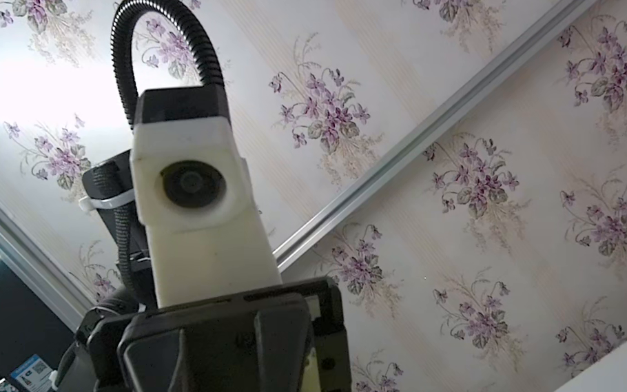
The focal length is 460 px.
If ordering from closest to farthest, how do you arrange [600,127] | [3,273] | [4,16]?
[600,127]
[4,16]
[3,273]

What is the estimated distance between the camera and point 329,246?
70.6cm

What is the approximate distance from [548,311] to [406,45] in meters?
0.42

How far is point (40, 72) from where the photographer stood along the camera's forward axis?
2.444ft

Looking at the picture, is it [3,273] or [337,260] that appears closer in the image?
[337,260]

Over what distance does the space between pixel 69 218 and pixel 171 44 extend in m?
0.30

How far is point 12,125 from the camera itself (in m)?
0.77

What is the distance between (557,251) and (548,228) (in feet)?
0.12

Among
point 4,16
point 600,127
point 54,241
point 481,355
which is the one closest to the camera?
point 600,127

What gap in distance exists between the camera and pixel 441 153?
0.64 meters

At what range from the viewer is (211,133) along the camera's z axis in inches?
7.38

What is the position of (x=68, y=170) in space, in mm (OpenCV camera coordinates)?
(-346, -30, 767)

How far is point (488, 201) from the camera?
2.100 feet

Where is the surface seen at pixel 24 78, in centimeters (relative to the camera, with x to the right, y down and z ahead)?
(-38.9, -14.7, 75.2)

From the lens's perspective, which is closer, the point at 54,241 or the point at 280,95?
the point at 280,95

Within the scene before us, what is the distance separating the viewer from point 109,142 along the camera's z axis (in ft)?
2.44

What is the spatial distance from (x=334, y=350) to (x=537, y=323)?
0.59 m

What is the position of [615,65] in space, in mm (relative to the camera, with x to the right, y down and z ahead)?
(405, -164, 570)

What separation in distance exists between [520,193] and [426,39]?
240 mm

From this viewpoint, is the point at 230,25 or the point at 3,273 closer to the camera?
the point at 230,25

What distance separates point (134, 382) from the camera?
0.18m

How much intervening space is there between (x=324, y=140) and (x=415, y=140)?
0.440 feet

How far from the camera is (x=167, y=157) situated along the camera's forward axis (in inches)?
7.63
